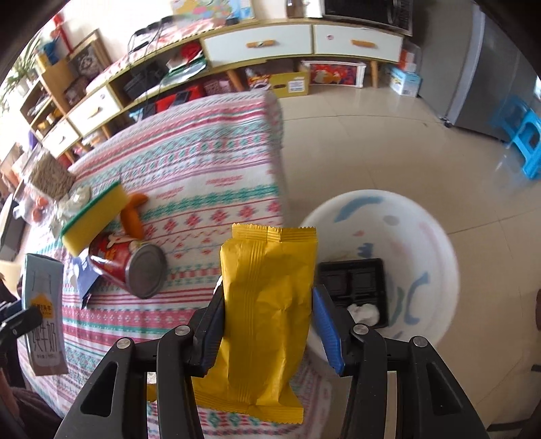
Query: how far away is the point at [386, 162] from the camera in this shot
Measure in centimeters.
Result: It's roughly 60.8 cm from the lens.
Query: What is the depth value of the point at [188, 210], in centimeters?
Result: Roughly 21.1 cm from the viewpoint.
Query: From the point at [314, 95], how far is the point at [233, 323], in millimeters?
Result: Approximately 1066 mm.
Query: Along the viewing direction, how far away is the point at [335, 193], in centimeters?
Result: The depth is 57.8 cm.
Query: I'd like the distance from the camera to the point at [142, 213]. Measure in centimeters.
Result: 22.2 cm from the camera.
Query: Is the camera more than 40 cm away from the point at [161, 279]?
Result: Nope.
